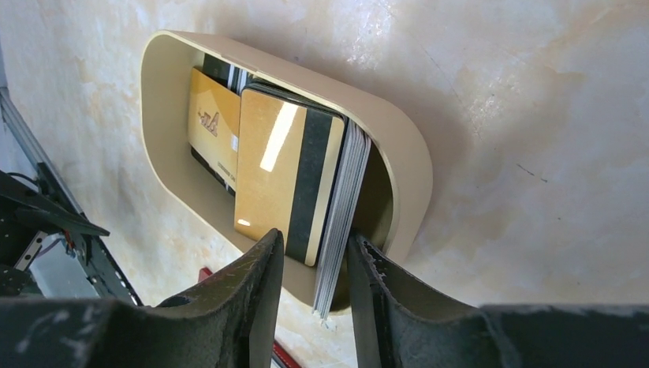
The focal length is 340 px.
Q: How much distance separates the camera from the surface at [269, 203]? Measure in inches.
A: around 7.2 in
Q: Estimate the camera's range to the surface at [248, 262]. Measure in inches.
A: around 3.9 in
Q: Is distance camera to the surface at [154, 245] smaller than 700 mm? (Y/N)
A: Y
